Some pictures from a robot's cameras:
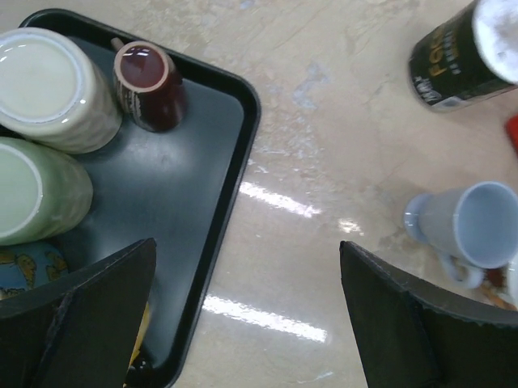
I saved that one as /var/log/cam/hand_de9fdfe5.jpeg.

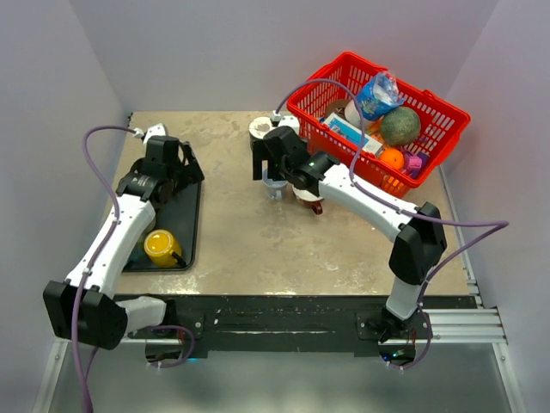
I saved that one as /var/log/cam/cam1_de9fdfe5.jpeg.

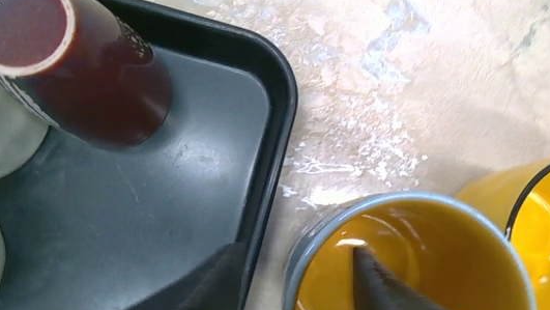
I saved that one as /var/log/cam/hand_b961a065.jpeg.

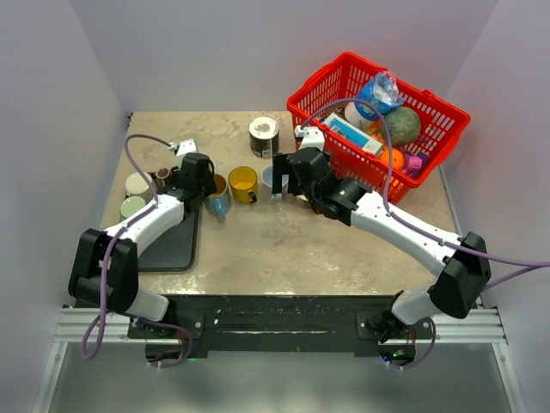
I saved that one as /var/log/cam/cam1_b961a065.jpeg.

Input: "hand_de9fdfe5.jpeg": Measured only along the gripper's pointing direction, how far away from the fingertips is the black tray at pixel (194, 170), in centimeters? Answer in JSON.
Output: {"estimate_cm": 16.9}
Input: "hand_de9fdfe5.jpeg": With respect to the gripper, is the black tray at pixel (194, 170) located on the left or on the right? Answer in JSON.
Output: {"estimate": "left"}
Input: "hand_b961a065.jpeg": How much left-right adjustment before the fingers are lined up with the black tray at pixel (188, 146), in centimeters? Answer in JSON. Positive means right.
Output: {"right_cm": -6.8}
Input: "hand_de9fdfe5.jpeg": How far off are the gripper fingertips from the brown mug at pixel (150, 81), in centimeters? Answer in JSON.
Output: {"estimate_cm": 17.6}
